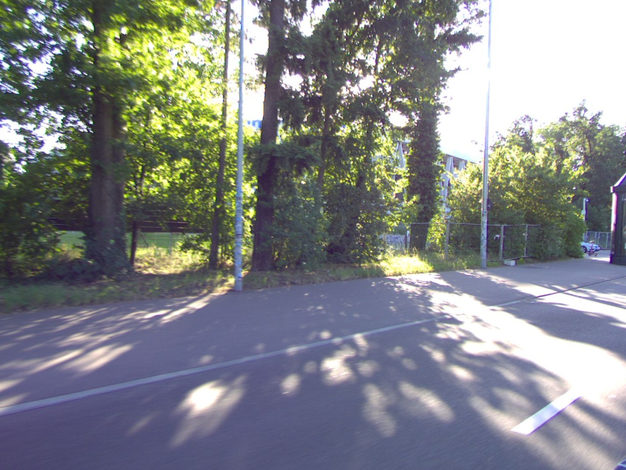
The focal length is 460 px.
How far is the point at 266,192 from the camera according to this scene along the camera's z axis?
46.8 ft

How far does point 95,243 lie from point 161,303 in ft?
9.88

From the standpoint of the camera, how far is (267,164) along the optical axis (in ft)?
46.7

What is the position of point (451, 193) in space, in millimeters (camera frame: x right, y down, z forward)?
(9155, -2695, 32030)

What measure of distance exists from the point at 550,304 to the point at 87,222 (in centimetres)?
1137

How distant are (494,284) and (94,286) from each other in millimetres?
11504

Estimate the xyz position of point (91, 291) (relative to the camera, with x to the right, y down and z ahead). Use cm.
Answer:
(-467, 116, 927)

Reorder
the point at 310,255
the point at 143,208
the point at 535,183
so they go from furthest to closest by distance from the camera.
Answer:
the point at 535,183
the point at 310,255
the point at 143,208

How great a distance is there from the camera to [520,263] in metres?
24.2

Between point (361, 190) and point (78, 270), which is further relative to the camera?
point (361, 190)

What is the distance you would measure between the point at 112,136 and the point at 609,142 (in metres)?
72.1

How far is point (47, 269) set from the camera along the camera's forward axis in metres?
10.9

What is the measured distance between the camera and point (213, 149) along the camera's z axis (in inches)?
599

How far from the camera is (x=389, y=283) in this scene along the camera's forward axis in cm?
1410

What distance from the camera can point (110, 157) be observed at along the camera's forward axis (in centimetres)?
1137

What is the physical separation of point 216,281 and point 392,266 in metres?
7.49

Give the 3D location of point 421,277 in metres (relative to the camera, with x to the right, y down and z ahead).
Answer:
(3.61, 1.39, 16.07)

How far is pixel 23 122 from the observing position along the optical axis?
490 inches

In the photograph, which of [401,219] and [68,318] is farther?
[401,219]

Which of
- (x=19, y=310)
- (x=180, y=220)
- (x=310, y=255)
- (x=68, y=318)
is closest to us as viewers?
(x=68, y=318)

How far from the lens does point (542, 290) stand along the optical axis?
1378 cm

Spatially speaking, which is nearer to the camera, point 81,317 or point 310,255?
point 81,317

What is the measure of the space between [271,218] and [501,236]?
16.0 m
